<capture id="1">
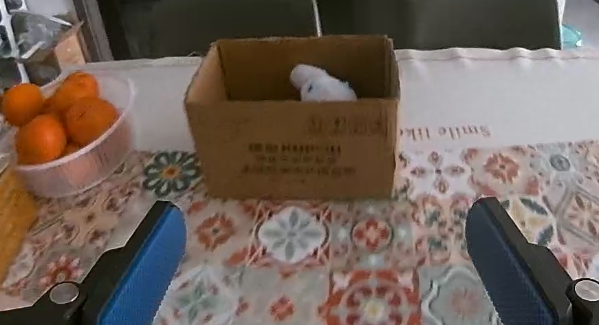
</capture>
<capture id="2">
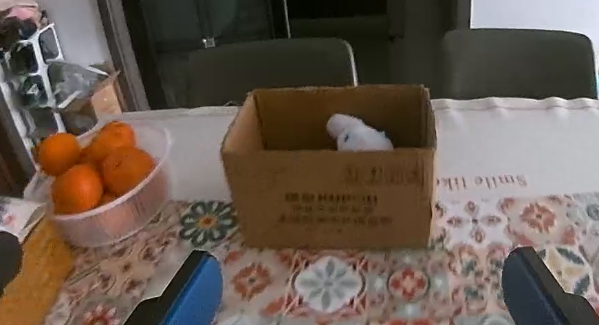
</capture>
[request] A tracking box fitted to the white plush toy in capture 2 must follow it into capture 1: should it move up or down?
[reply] Up
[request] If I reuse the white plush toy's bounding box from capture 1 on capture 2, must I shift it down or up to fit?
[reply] Down
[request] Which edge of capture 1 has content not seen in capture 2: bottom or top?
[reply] Bottom
